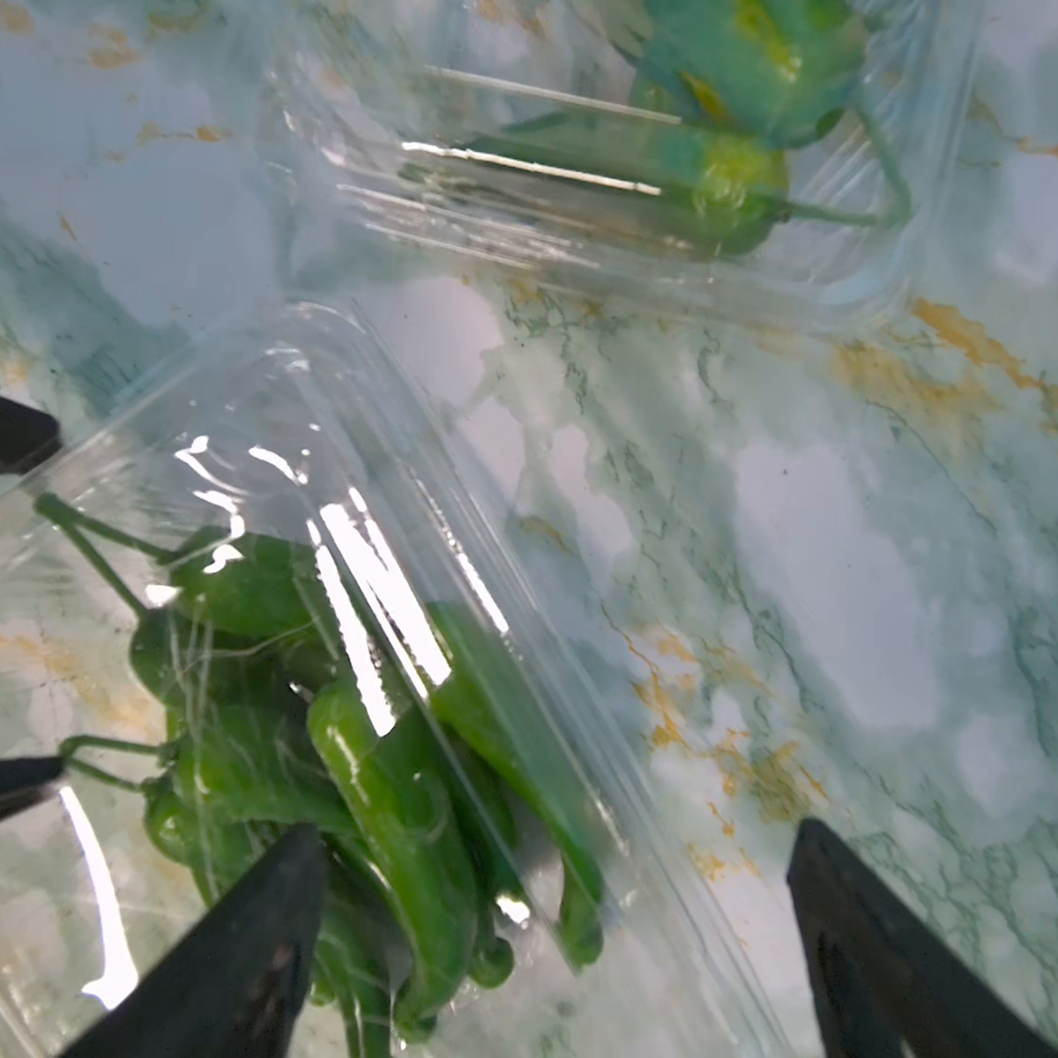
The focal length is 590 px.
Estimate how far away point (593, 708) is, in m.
0.167
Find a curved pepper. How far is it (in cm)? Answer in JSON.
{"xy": [387, 773], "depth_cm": 12.1}
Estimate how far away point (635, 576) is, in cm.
16.7
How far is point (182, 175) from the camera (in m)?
0.173
